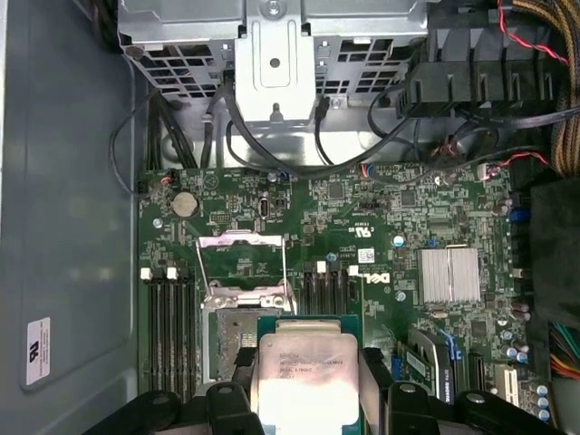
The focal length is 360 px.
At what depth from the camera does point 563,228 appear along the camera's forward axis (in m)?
0.231

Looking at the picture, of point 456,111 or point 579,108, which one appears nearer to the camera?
point 579,108

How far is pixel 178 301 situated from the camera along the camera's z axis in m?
0.285

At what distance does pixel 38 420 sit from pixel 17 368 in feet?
0.111

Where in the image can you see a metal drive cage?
(271, 36)

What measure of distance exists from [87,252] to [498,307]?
0.304 m

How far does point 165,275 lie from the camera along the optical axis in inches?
10.94

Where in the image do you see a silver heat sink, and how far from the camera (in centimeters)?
(449, 274), 27.8 centimeters

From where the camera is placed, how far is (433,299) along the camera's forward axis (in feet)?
0.907

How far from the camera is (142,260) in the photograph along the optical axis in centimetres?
29.1

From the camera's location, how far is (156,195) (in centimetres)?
29.5

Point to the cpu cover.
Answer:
(241, 237)

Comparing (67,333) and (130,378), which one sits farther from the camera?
(130,378)

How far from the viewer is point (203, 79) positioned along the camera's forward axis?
273 mm

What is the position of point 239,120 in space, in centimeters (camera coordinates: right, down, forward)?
(-3.0, -6.3, 22.7)

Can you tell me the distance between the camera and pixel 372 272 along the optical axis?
0.288 meters

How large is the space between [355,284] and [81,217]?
0.198m

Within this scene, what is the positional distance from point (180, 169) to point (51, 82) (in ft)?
0.386

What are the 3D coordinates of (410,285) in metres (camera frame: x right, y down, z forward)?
(0.097, 0.051, 0.286)

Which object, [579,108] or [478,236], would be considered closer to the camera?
[579,108]
